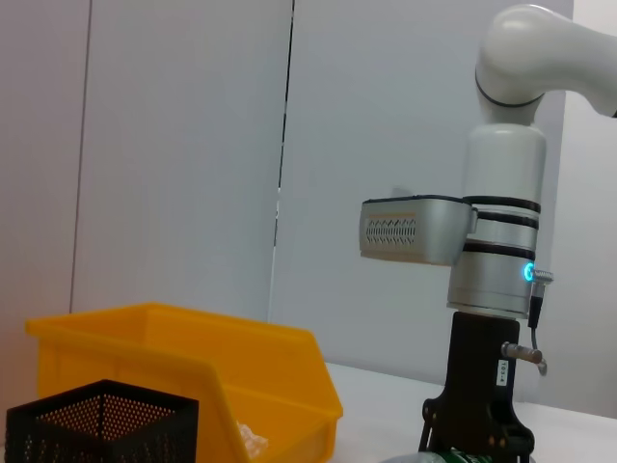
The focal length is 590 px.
Which would the camera see as farther away: the spot at pixel (x=226, y=409) or the spot at pixel (x=420, y=58)?
(A) the spot at pixel (x=420, y=58)
(B) the spot at pixel (x=226, y=409)
(A) the spot at pixel (x=420, y=58)
what is distance of the spot at pixel (x=442, y=325) to the camera
(A) 124 cm
(B) 83 cm
(B) 83 cm
Estimate the true distance between the spot at pixel (x=606, y=181) and the spot at pixel (x=121, y=240).
(A) 227 cm
(B) 102 cm
(C) 152 cm
(D) 69 cm
(A) 227 cm
